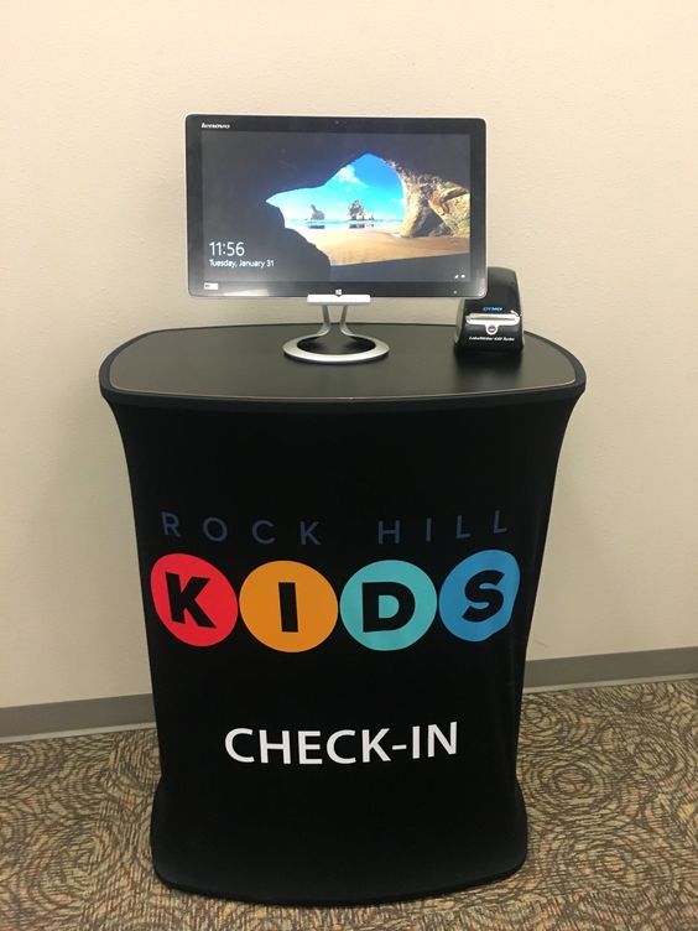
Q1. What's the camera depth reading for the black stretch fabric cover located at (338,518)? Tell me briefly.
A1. That's 7.2 ft.

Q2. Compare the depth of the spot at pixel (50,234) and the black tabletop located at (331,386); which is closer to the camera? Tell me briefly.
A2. Looks like the black tabletop located at (331,386).

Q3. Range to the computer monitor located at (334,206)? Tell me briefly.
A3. Somewhere near 7.4 ft.

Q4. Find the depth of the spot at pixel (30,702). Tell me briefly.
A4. Approximately 9.4 ft.

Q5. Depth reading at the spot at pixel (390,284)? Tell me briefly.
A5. I'd say 7.4 ft.

